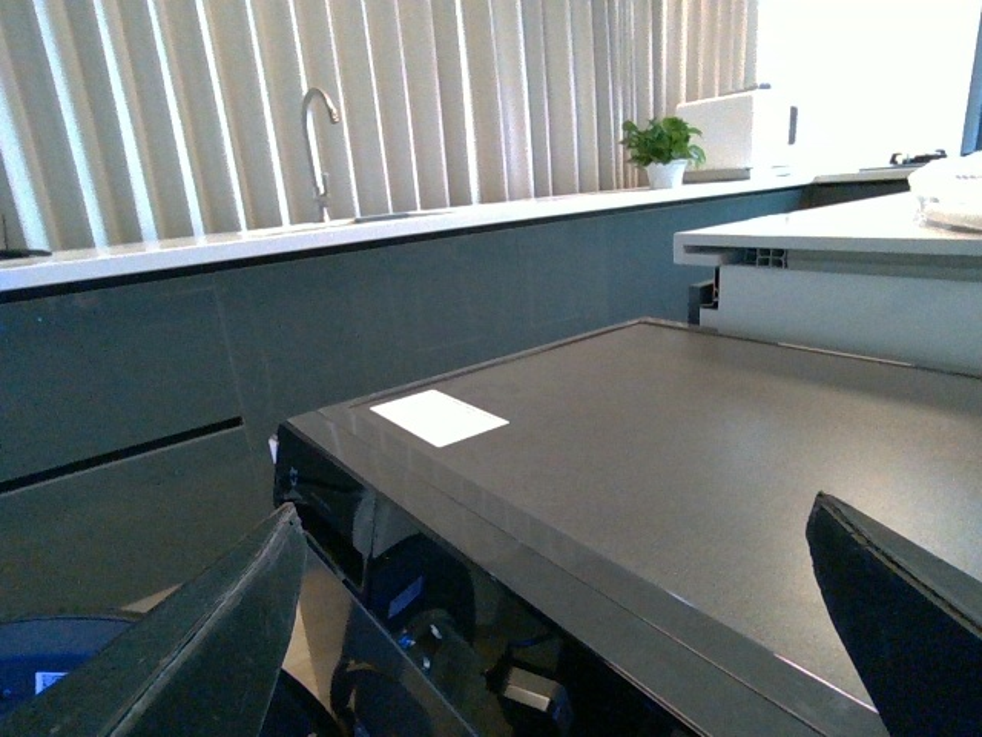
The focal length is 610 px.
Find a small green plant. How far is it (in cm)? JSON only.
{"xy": [663, 142], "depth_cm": 240.9}
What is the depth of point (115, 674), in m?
0.065
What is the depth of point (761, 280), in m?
0.724
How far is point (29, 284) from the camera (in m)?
1.190
